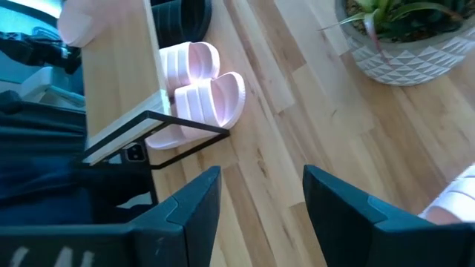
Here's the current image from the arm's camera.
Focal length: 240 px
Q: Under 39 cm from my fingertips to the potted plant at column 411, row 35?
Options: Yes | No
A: Yes
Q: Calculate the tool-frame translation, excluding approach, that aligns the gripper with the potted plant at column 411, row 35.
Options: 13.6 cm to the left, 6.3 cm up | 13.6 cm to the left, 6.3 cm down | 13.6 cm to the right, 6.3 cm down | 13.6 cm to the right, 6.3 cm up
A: 13.6 cm to the right, 6.3 cm up
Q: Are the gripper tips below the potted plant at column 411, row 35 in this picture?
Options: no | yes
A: yes
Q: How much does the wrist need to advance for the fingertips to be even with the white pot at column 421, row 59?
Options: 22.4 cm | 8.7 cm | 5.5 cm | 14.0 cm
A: 14.0 cm
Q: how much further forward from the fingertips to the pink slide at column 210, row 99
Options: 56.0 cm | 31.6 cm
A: 31.6 cm
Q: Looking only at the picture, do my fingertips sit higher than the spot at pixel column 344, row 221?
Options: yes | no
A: yes
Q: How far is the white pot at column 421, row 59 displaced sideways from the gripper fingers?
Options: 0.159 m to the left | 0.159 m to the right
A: 0.159 m to the right
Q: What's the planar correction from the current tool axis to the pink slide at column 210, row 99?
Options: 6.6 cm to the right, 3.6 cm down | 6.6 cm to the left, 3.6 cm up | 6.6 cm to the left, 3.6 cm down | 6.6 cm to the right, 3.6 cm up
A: 6.6 cm to the left, 3.6 cm down
